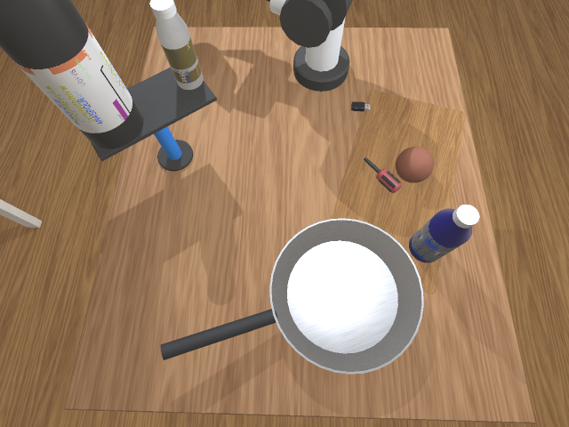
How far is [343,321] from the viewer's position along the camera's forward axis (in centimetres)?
55.0

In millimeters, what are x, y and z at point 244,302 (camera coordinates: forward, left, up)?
(567, 68, -151)

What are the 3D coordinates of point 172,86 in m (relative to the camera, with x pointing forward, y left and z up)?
(0.550, 0.182, 0.207)

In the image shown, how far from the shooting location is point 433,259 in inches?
22.19

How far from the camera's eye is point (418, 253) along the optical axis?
570mm

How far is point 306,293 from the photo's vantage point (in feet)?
1.86

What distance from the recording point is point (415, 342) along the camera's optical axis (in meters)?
0.54

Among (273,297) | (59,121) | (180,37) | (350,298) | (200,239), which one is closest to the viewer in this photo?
(180,37)

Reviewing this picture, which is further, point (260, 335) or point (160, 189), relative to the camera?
point (160, 189)

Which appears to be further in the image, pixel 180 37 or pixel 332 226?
pixel 332 226

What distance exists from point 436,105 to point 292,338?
55.9 centimetres

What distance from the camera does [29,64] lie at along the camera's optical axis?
357 mm

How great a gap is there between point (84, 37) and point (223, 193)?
330mm

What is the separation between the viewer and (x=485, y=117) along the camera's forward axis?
167.6cm

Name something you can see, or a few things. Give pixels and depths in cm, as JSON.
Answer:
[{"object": "bottle", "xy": [177, 44], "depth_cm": 46.8}, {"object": "screwdriver", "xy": [386, 178], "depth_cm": 62.3}, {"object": "pan", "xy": [335, 299], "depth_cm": 56.3}]

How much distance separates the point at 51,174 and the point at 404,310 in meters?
1.70

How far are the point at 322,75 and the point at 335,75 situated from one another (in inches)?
1.10

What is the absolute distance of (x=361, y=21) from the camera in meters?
1.94
